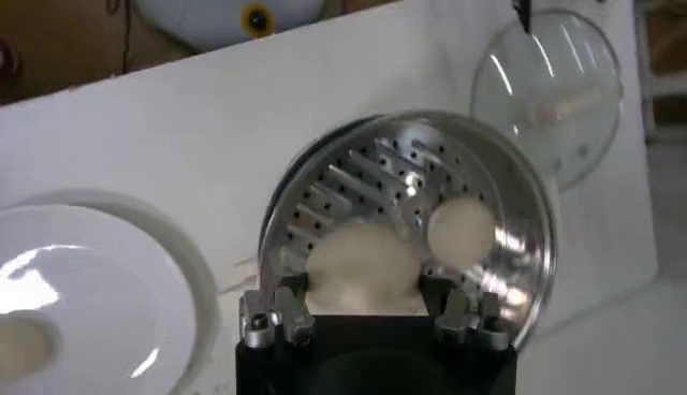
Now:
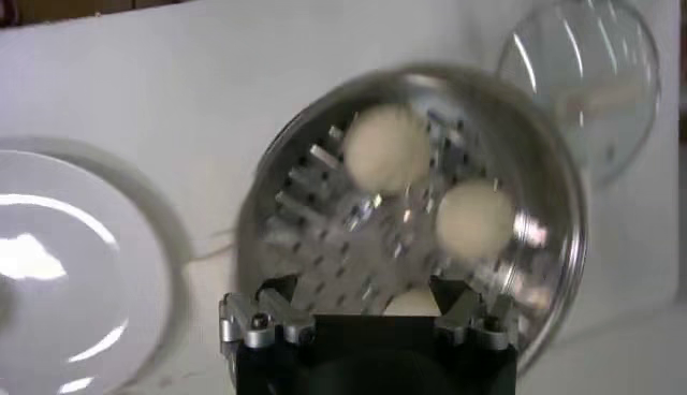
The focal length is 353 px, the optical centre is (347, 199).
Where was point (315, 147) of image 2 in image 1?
[316, 182]
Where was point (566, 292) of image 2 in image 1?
[544, 287]
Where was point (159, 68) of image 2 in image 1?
[171, 118]
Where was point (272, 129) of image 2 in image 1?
[275, 162]
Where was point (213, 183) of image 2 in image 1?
[226, 214]
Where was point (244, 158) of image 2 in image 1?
[252, 190]
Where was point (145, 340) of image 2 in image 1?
[177, 362]
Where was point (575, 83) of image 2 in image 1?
[544, 89]
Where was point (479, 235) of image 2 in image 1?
[465, 245]
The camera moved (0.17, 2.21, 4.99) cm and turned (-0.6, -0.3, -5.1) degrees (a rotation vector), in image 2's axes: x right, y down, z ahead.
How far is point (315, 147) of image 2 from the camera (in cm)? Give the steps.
Match in image 1: (316, 182)
Lens distortion: small
Corrected for the turn = (316, 182) rotated by (0.6, 0.3, 5.1) degrees = (320, 176)
Shift in y = 176 - 147 = 29 px
Pixels from centre = 176 - 199 = -23 px
Depth = (focal length × move down - pixels from centre × move ahead) / shift = (353 × 2.21 - (-23) × 4.99) / 29 = (780.13 - (-114.77)) / 29 = 894.9 / 29 = 30.9 cm
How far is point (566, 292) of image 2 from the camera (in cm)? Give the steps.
Match in image 1: (544, 287)
Lens distortion: small
Corrected for the turn = (544, 287) rotated by (0.6, 0.3, 5.1) degrees = (537, 301)
Shift in x = 537 - 566 = -29 px
Pixels from centre = 537 - 347 = 190 px
Depth = (focal length × move right - pixels from centre × move ahead) / shift = (353 × 0.17 - 190 × 4.99) / (-29) = (60.01 - 948.1) / (-29) = -888.09 / (-29) = 30.6 cm
